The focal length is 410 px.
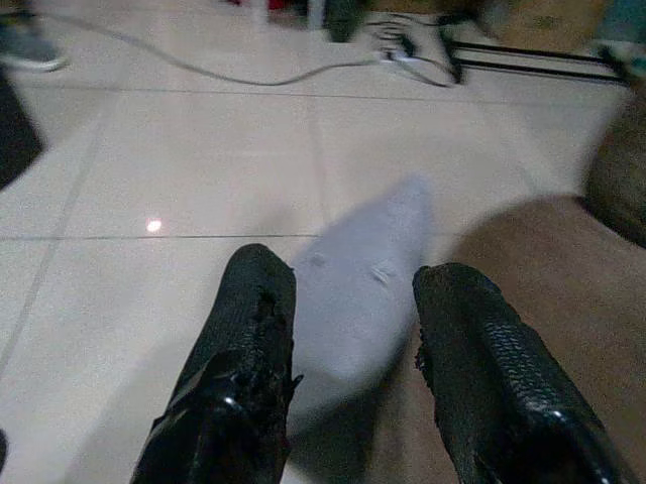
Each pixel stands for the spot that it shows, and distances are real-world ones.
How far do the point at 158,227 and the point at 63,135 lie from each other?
1.388ft

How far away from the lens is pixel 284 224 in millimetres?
909

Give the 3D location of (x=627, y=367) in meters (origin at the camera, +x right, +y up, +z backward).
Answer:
(0.220, -0.094, -0.297)

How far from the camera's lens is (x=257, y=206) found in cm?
93.7

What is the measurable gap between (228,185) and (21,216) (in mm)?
441

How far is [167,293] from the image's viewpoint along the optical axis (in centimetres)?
78.2

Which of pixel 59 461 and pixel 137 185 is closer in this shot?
pixel 59 461

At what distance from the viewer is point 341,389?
32.3cm

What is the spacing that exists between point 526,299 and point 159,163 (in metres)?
0.904

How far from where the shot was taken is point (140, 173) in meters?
0.976

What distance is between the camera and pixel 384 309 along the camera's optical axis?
1.167 ft

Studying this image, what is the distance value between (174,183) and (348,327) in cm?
75.0

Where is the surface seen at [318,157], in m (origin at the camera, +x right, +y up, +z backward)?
(-0.013, 0.208, -1.061)

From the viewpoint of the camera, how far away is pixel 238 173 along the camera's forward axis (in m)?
0.999

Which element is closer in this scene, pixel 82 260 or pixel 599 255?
pixel 599 255

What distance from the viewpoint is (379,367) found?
329mm

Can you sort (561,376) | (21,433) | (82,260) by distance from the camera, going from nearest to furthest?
(561,376)
(21,433)
(82,260)

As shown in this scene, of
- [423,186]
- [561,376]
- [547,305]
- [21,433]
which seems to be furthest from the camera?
[21,433]

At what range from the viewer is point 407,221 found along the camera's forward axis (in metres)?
0.425

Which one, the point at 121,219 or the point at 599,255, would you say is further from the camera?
the point at 121,219

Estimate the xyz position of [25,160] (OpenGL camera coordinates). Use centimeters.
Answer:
(-70.4, 18.3, -96.6)

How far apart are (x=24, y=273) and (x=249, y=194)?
47.1 centimetres

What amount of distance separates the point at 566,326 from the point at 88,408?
672 mm
